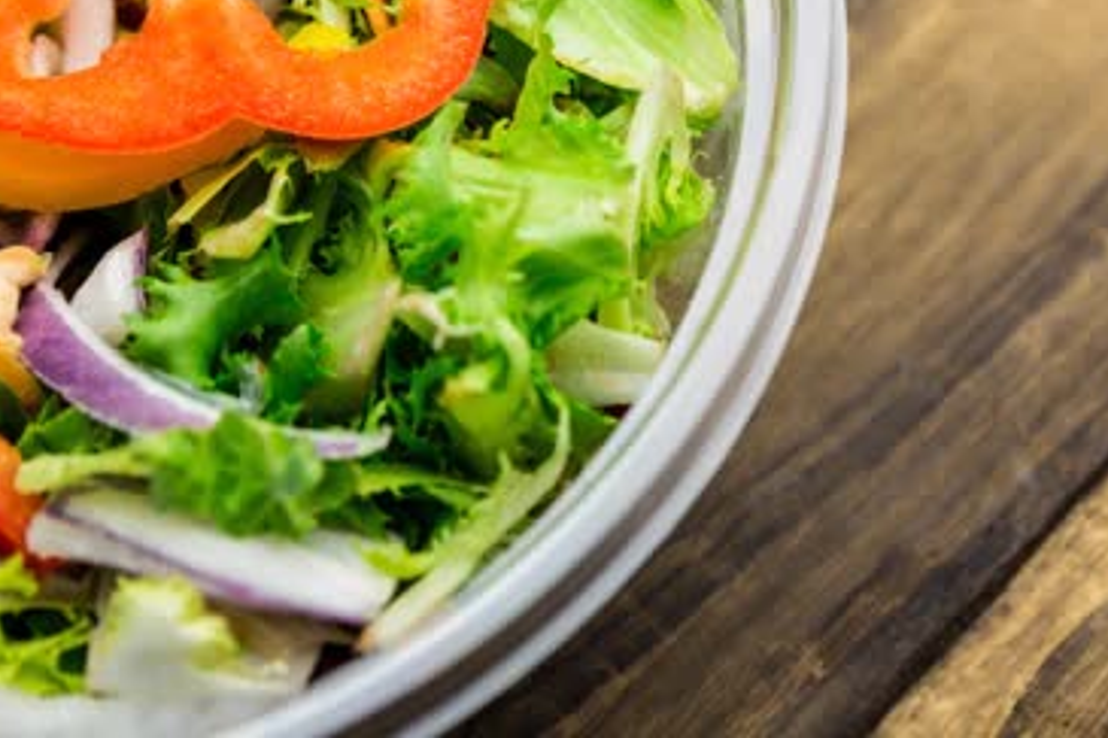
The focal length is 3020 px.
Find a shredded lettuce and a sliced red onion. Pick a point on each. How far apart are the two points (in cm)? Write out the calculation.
Shredded lettuce: at (214, 475), depth ~ 39.9 cm
Sliced red onion: at (132, 384), depth ~ 41.7 cm
Difference in the image plane ~ 1.8 cm
Depth difference = 41.7 - 39.9 = 1.8 cm
Total distance = sqrt(difference in the image plane**2 + depth difference**2) = sqrt(1.8**2 + 1.8**2) = 2.5 cm
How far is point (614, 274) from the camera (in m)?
0.42
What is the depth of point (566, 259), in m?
0.42
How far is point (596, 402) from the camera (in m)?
0.43
